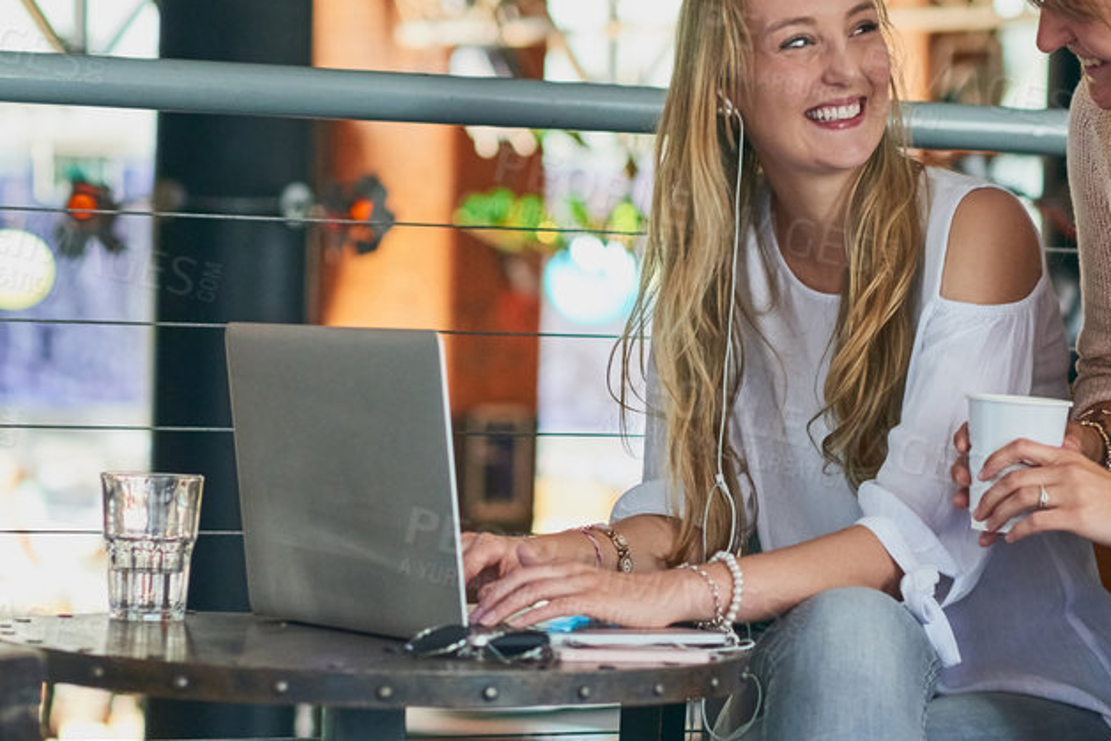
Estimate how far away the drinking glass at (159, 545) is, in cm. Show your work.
Opposite edges: (152, 472), (152, 619)
Real size ≈ 12.5 cm
Size in the image = 619 - 472 = 147 px
Focal length ≈ 2960 px
Depth = focal length × real size / size in the image = 2960 × 12.5 / 147 = 251.7 cm
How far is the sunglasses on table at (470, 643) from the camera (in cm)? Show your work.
Opposite edges: (403, 645), (557, 656)
Real size ≈ 11.8 cm
Size in the image = √((557 - 403)² + (656 - 645)²) = 154 px
Depth = focal length × real size / size in the image = 2960 × 11.8 / 154 = 226.8 cm
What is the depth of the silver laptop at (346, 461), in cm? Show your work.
Opposite edges: (336, 327), (364, 634)
Real size ≈ 24.5 cm
Size in the image = √((364 - 336)² + (634 - 327)²) = 308 px
Depth = focal length × real size / size in the image = 2960 × 24.5 / 308 = 235.5 cm
